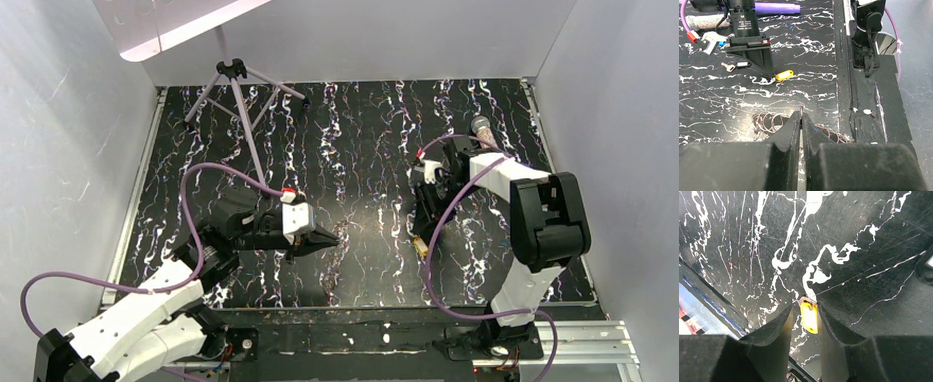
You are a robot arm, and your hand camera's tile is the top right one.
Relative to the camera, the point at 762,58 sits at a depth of 37 cm.
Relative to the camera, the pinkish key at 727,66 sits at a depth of 46 cm.
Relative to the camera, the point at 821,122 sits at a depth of 36 cm.
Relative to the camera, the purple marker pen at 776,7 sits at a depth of 55 cm.
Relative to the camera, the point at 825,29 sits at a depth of 52 cm.
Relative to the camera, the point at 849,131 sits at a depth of 35 cm.
